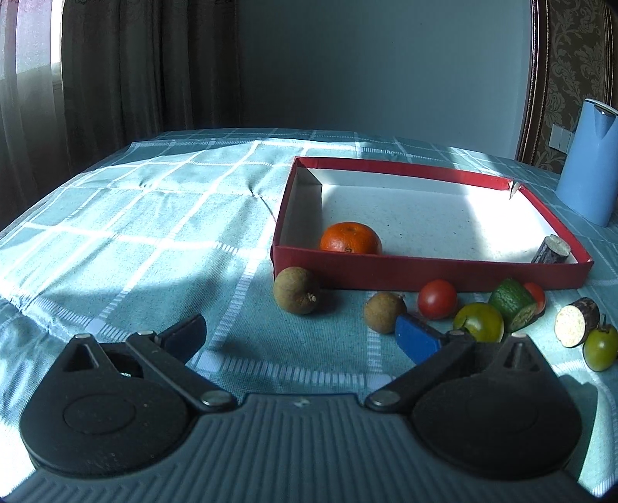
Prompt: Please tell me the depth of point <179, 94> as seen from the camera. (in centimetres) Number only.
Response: 86.2

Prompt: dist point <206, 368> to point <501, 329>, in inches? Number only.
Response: 6.8

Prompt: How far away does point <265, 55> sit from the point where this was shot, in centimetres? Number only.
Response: 106.9

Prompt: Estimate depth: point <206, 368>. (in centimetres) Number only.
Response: 14.0

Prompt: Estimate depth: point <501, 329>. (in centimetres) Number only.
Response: 13.8

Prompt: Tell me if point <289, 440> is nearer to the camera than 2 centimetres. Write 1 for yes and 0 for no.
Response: 0

